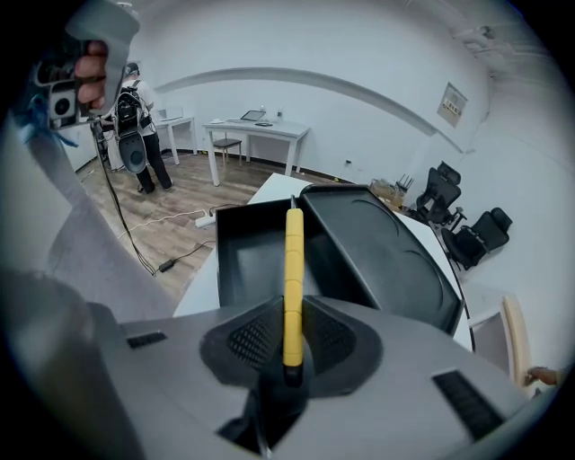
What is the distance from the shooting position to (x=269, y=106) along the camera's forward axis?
4.638ft

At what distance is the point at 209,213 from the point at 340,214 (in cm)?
124.1

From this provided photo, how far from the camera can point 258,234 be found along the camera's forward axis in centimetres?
19.1

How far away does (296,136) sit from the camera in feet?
3.07

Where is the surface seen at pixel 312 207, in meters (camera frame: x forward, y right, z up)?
(0.155, 0.023, 0.024)

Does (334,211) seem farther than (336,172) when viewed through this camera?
No

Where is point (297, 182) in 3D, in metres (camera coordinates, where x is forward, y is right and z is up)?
(0.358, 0.014, 0.122)

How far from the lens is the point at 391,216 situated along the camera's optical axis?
181 millimetres

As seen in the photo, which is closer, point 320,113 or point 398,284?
point 398,284

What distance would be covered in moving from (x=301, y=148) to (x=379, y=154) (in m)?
1.12

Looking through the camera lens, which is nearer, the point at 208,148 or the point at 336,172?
the point at 208,148

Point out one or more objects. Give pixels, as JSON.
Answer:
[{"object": "tray", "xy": [247, 256]}]

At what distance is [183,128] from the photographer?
5.462 ft

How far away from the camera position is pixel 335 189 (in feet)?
0.61

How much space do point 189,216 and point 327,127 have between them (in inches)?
75.27

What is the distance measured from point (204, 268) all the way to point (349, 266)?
0.18 meters

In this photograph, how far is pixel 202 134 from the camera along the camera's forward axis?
5.789ft

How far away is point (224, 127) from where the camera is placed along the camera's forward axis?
0.94 metres
